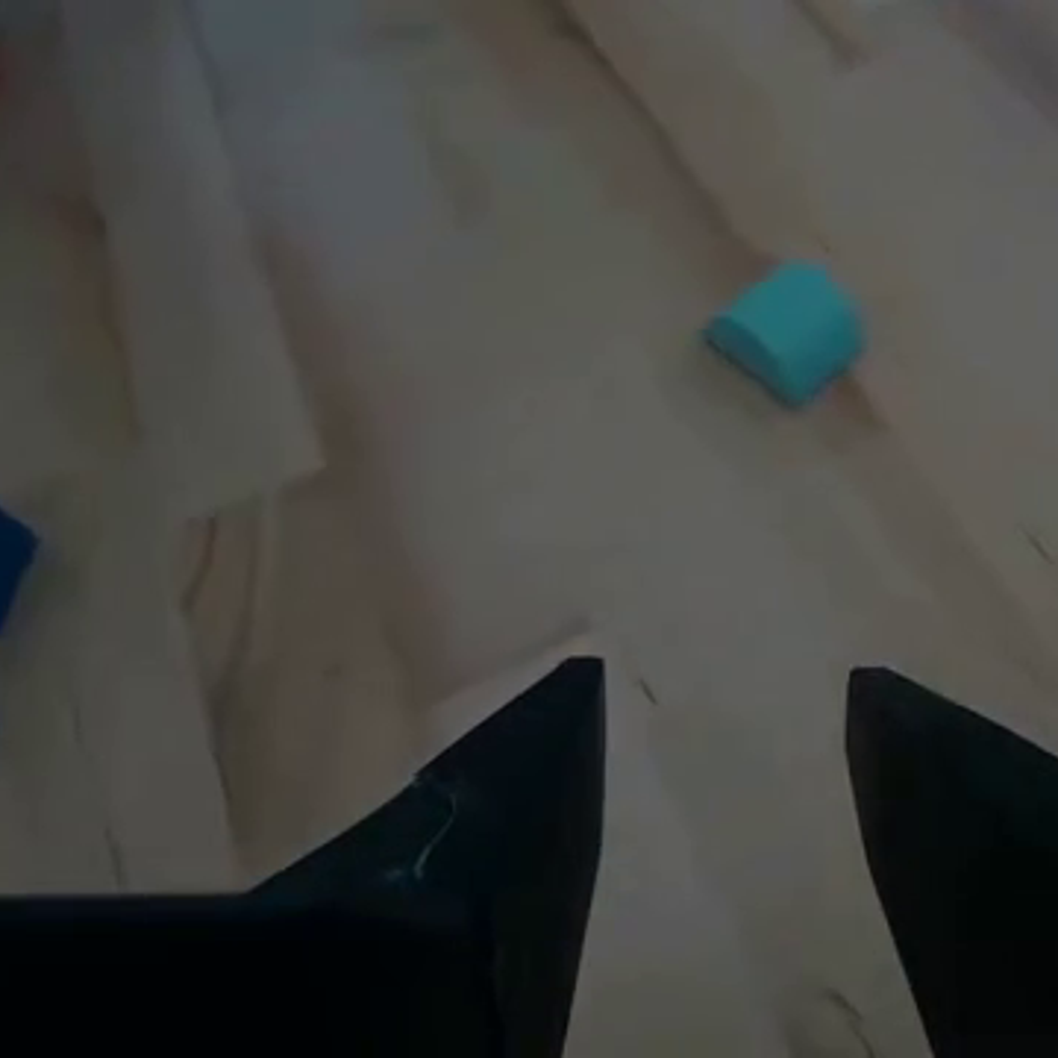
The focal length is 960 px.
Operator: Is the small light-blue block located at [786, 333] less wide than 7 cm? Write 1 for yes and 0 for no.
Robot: 1
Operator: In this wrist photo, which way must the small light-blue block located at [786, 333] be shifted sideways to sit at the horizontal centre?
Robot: Left
